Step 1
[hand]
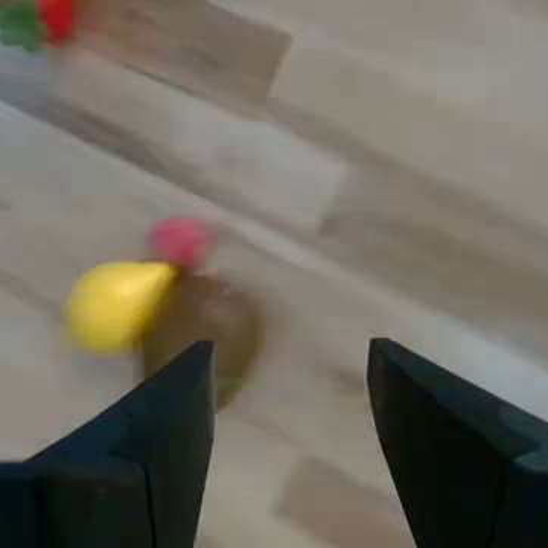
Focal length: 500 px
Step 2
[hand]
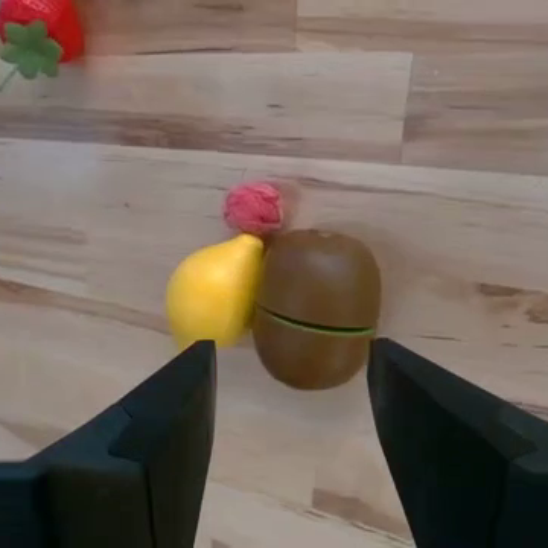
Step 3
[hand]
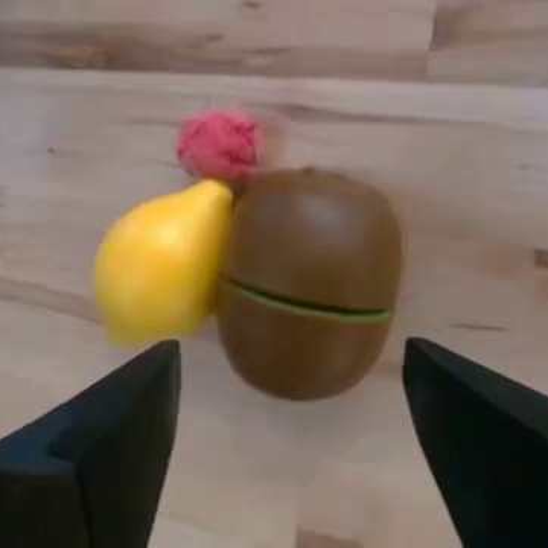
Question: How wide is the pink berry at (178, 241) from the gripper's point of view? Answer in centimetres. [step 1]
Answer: 2.8

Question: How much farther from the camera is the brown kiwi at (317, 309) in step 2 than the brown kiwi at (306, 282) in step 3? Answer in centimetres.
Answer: 6.2

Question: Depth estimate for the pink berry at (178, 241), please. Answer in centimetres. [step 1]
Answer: 23.5

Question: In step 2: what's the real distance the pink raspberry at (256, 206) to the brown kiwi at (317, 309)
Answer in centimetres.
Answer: 5.5

